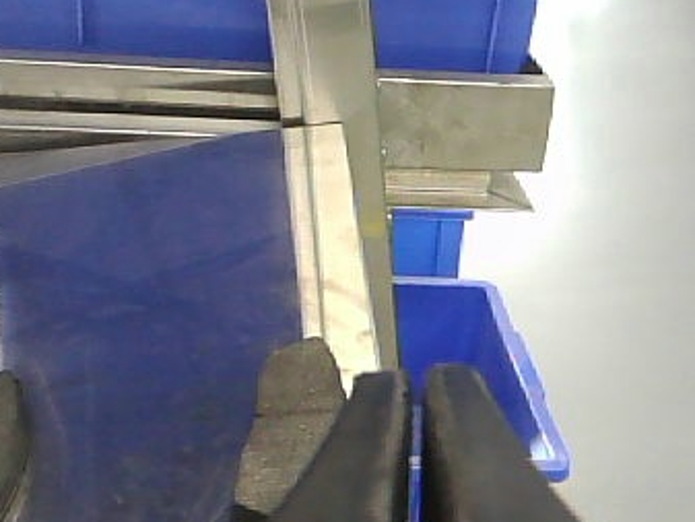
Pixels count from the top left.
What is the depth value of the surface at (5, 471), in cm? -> 36.3 centimeters or so.
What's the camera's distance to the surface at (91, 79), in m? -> Approximately 0.683 meters.
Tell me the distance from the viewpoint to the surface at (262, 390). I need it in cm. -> Close to 38.4 centimeters.
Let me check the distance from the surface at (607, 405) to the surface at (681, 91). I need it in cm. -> Around 144.1 centimeters, point to point.
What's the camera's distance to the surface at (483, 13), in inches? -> The camera is 28.5 inches from the surface at (483, 13).
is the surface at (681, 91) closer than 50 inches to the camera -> no
